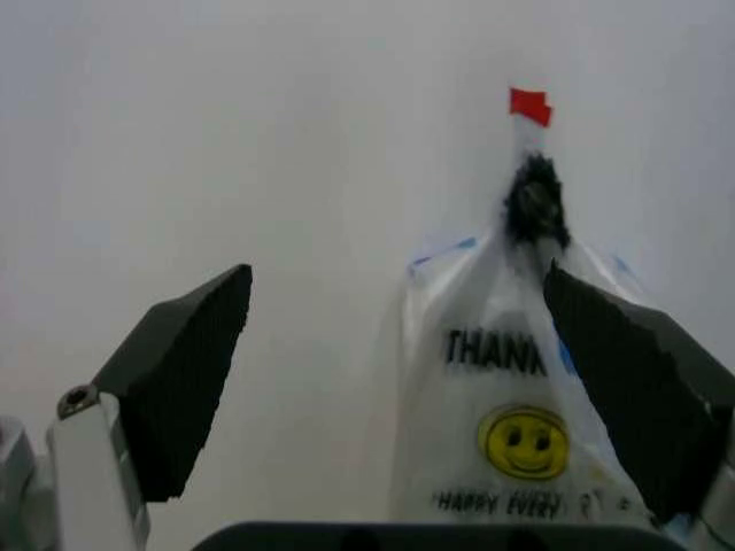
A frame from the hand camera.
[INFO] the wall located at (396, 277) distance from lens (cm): 46.1
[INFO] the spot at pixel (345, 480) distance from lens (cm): 45.8
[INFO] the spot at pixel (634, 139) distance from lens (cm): 50.0
